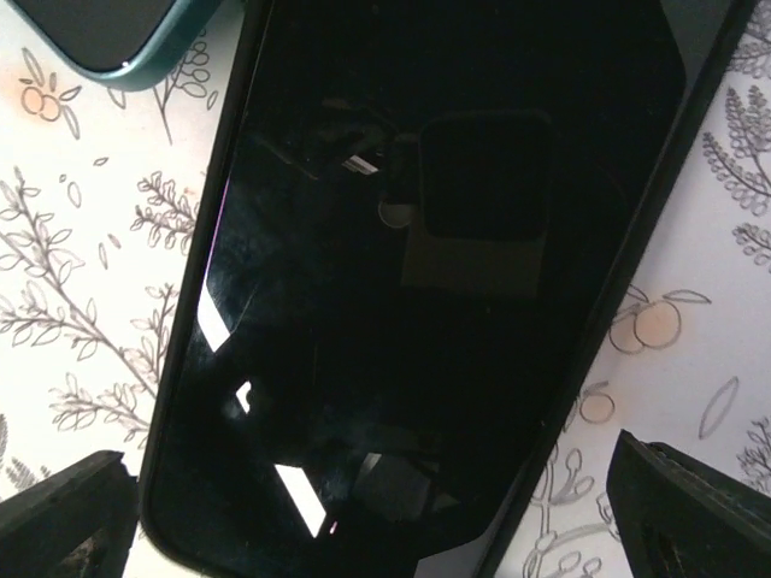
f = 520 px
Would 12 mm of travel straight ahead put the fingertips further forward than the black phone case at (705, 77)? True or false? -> false
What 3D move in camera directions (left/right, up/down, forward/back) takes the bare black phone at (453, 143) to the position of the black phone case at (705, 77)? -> right by 42 mm, up by 10 mm, back by 6 mm
